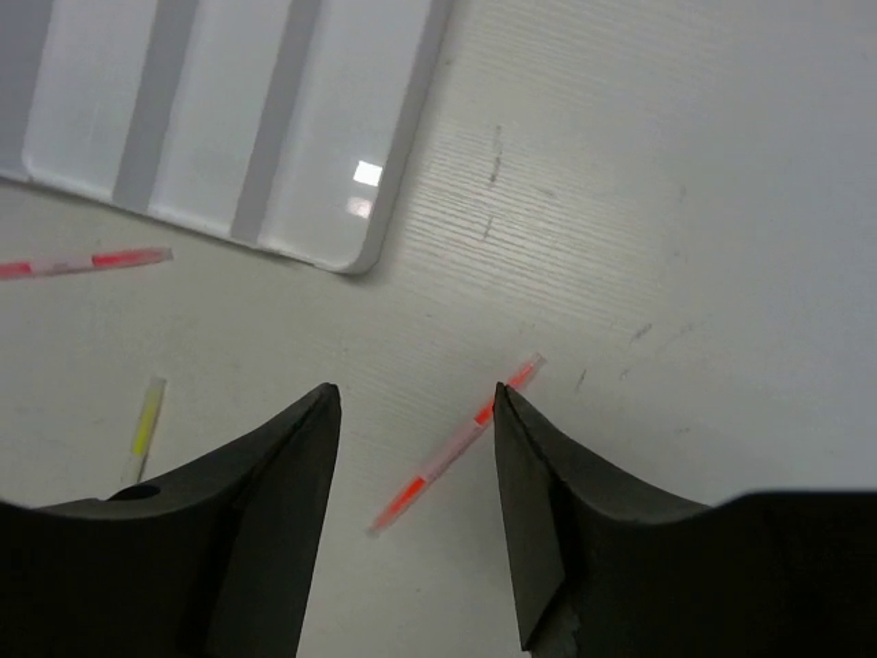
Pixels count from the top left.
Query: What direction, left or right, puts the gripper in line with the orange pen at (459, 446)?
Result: Right!
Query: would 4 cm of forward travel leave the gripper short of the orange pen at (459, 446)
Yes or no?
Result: yes
